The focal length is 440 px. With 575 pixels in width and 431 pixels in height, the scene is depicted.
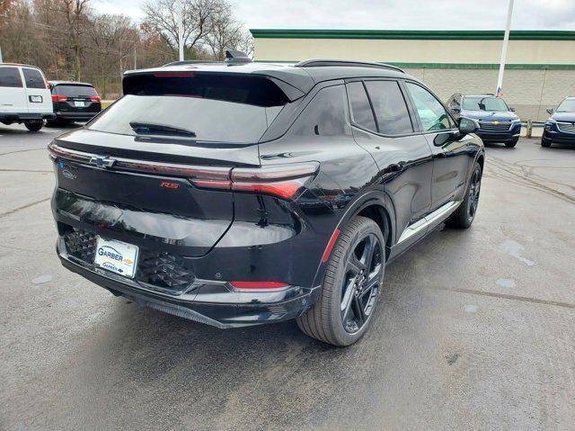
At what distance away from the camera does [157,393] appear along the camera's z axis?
2.37m

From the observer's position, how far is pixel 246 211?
2070 millimetres

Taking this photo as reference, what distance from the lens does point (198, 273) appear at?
2.16 m

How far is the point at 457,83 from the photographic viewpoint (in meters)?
25.7

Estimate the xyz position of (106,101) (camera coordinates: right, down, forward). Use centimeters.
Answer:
(-1405, -885, 3397)

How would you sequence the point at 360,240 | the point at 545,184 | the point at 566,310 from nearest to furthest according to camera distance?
the point at 360,240, the point at 566,310, the point at 545,184

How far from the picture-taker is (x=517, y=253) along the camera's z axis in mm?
4586

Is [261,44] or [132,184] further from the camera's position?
[261,44]

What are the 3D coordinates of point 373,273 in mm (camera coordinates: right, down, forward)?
(588, 400, 3000)

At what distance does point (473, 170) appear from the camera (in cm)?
503

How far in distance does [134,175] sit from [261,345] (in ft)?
4.45

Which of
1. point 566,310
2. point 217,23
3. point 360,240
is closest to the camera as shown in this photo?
point 360,240

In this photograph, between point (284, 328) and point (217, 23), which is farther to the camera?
point (217, 23)

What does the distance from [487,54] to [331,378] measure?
27.9 metres

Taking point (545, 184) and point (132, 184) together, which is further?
point (545, 184)

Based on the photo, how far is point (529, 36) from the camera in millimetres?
25203

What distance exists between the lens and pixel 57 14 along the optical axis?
36.4 m

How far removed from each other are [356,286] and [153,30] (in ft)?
171

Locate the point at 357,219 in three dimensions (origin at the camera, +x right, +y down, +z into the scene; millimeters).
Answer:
(420, 27, 2643)

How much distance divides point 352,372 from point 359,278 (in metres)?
0.57

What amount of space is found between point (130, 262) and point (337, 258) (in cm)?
112

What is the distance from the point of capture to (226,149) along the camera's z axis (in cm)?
211

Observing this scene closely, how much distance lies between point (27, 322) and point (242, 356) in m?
1.56
